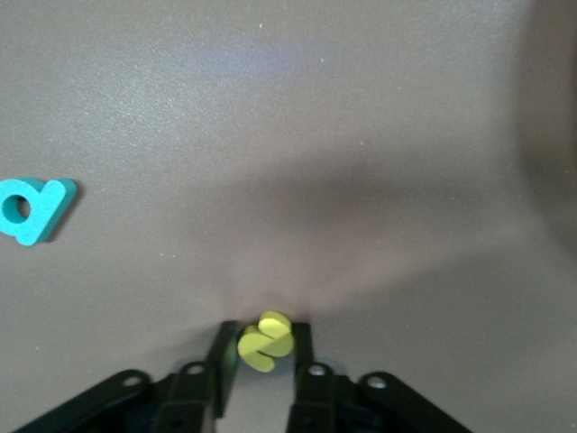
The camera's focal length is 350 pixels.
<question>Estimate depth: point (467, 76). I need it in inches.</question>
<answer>About 5.3 inches</answer>
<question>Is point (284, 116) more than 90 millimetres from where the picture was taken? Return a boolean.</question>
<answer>True</answer>
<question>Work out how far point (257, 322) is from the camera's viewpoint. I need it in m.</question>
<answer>About 0.156 metres</answer>
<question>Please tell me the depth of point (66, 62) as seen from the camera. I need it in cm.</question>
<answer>About 13.6 centimetres</answer>
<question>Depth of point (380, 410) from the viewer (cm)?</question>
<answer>About 10.0 centimetres</answer>
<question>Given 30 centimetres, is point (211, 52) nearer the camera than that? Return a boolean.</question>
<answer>True</answer>
